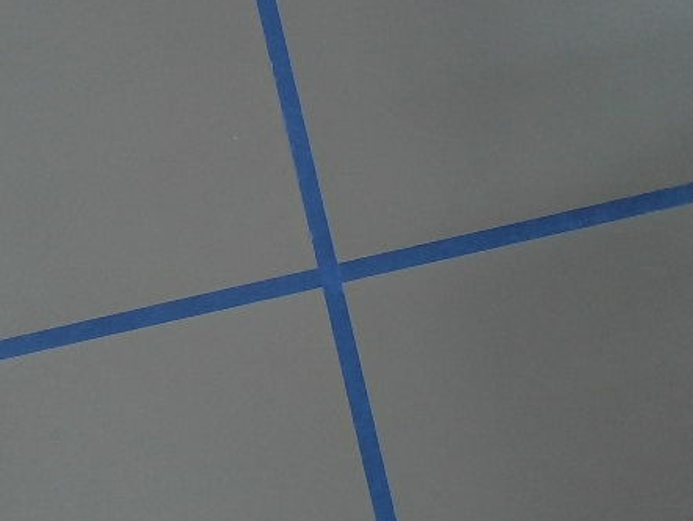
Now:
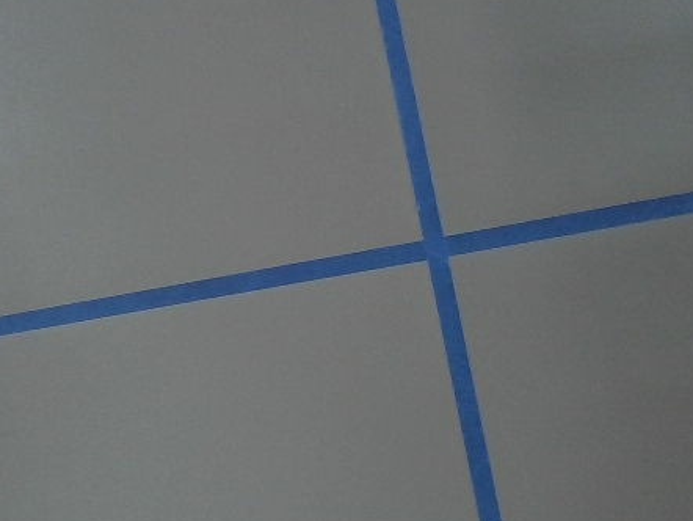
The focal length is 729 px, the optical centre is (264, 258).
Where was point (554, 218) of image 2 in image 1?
[440, 242]
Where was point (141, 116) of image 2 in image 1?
[36, 155]
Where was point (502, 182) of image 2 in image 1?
[390, 209]
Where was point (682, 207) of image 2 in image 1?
[559, 227]
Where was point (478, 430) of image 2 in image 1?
[377, 449]
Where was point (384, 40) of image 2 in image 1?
[273, 73]
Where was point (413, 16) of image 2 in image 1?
[299, 49]
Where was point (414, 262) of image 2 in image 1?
[310, 290]
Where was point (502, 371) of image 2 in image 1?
[397, 391]
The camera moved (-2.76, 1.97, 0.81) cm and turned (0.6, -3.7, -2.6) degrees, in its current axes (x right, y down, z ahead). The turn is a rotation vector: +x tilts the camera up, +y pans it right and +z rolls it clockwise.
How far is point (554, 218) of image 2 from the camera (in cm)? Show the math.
In image 1: (440, 242)
Lens distortion: small
With the camera's turn undone = (440, 242) rotated by (-0.6, 3.7, 2.6) degrees = (491, 259)
Shift in x = 491 - 554 = -63 px
Pixels from centre = 491 - 264 = 227 px
Depth = (focal length × move right - pixels from centre × move ahead) / shift = (729 × (-2.76) - 227 × 0.81) / (-63) = (-2012.04 - 183.87) / (-63) = -2195.91 / (-63) = 34.9 cm
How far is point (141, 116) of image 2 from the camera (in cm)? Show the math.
In image 1: (36, 155)
Lens distortion: small
With the camera's turn undone = (36, 155) rotated by (-0.6, 3.7, 2.6) degrees = (92, 156)
Shift in x = 92 - 141 = -49 px
Pixels from centre = 92 - 264 = -172 px
Depth = (focal length × move right - pixels from centre × move ahead) / shift = (729 × (-2.76) - (-172) × 0.81) / (-49) = (-2012.04 - (-139.32)) / (-49) = -1872.72 / (-49) = 38.2 cm
